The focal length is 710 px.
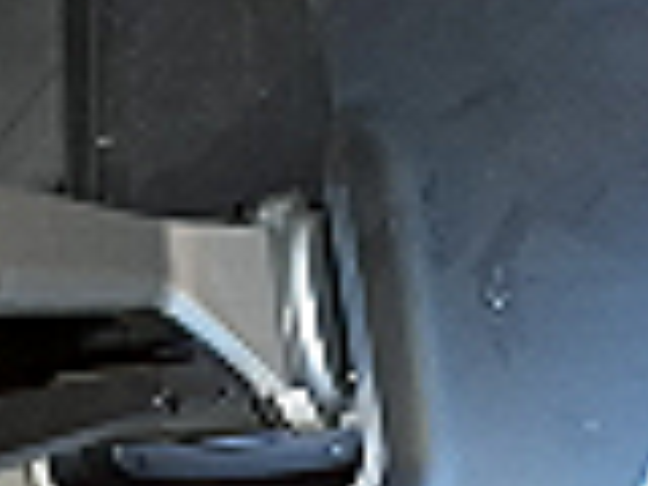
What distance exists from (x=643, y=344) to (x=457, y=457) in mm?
106

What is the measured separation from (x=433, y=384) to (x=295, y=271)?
113 mm

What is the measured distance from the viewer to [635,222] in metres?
0.38

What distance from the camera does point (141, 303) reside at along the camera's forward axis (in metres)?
0.24

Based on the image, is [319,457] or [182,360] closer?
[182,360]

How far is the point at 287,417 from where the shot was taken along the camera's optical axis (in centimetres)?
34.4

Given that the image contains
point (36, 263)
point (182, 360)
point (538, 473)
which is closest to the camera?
point (36, 263)

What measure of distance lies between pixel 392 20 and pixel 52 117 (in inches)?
9.56

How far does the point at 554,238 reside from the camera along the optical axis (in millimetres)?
392

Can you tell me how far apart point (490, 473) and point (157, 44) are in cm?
36.7

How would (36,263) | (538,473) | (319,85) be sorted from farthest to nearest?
(319,85) > (538,473) > (36,263)

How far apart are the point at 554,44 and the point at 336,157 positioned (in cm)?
13.1

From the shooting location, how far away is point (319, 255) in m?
0.35

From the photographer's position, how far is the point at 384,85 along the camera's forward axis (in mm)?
432

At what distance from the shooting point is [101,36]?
533 millimetres

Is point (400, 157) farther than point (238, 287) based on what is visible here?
Yes

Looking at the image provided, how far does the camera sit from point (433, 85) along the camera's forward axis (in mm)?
424

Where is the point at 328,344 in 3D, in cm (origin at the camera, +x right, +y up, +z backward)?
(0.1, -4.9, -34.4)

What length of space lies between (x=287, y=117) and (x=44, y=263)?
311 millimetres

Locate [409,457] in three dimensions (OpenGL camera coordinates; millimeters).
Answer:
(44, -115, -386)

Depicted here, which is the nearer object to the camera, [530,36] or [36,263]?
[36,263]

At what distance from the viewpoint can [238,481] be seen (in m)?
0.43

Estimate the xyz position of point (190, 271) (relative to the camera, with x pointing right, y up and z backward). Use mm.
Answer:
(-51, -11, -262)
